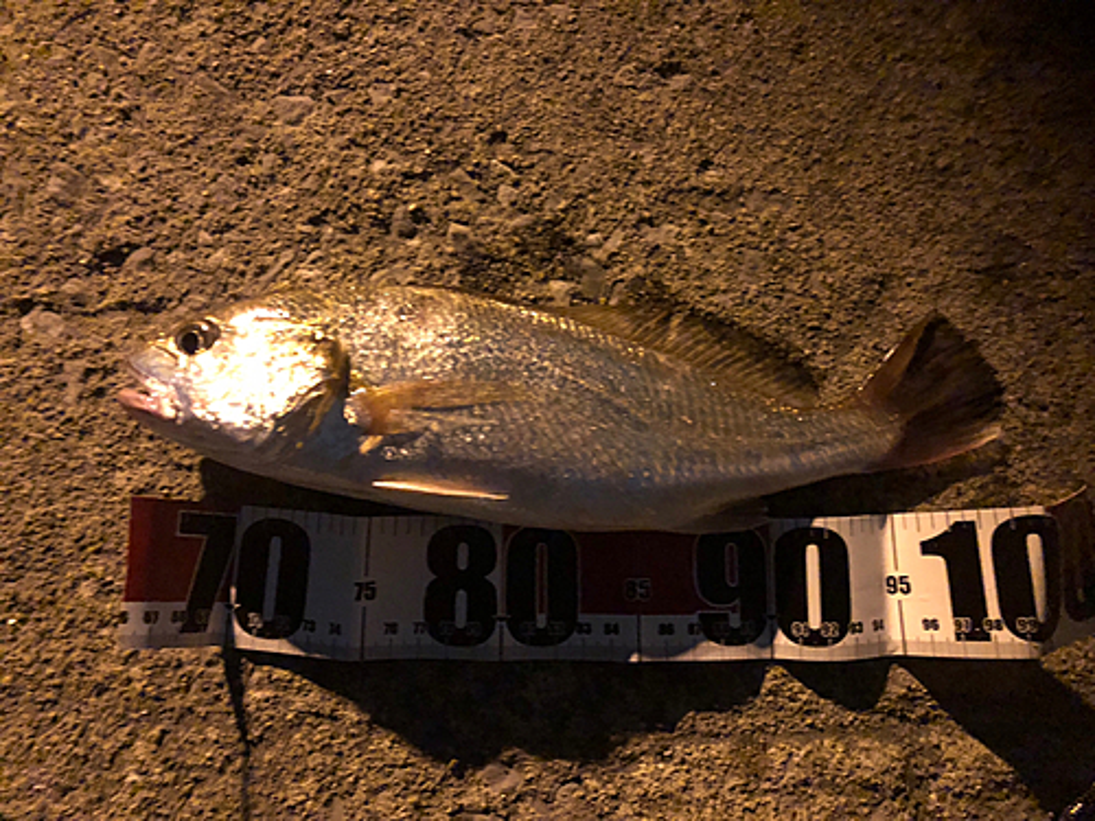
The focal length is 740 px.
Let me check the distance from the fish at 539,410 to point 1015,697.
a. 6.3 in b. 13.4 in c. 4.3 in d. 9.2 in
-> d. 9.2 in
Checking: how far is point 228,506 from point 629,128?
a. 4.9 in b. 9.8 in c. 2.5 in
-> b. 9.8 in
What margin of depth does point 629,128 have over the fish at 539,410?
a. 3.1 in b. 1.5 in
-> a. 3.1 in
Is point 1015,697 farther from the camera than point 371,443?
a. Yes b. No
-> a. Yes
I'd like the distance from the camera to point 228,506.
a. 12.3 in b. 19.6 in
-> a. 12.3 in
